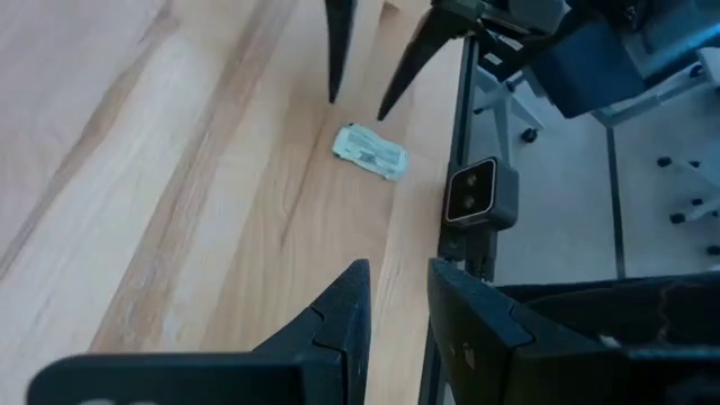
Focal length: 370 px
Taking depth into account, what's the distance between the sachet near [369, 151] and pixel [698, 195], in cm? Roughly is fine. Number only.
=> 304
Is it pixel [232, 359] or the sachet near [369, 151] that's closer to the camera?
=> pixel [232, 359]
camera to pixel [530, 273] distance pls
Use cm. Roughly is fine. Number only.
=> 146
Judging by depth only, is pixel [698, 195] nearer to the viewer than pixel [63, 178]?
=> Nope.
